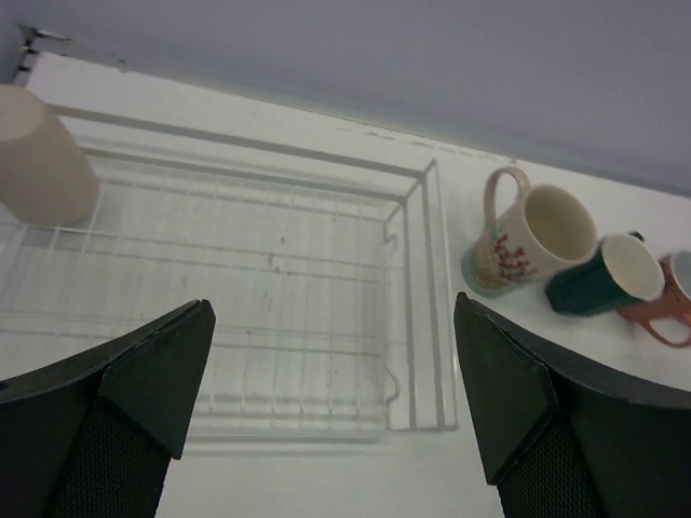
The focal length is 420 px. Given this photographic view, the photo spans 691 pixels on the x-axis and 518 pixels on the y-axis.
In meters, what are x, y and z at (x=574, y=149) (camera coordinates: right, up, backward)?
(0.373, 0.189, -0.699)

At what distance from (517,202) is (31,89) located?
0.558m

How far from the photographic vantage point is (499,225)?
46.8 cm

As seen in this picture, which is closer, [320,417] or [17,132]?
[17,132]

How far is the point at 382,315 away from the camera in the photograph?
1.588 ft

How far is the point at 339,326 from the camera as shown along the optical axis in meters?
0.465

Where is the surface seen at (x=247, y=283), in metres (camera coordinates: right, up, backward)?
(-0.113, -0.023, -0.454)

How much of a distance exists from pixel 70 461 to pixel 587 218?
0.488m

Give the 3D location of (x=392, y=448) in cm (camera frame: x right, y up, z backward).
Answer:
(4.1, -19.0, -42.7)

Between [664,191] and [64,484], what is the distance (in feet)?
3.092

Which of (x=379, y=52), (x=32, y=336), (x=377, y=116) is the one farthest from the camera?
(x=377, y=116)

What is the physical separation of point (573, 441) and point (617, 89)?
67.6cm

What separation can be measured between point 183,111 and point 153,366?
0.491 metres

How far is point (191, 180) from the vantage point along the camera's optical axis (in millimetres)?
486

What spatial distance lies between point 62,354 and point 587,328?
23.96 inches

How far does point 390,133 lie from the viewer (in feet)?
1.983

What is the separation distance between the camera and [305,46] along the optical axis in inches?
21.01

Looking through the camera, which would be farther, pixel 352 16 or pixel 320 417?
pixel 352 16

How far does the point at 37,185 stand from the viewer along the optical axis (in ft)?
1.091

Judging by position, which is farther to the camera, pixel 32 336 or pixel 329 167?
pixel 329 167

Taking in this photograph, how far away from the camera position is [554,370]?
8.3 cm

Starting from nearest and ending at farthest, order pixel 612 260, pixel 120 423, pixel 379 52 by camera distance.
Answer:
1. pixel 120 423
2. pixel 612 260
3. pixel 379 52

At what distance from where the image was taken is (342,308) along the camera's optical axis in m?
0.474
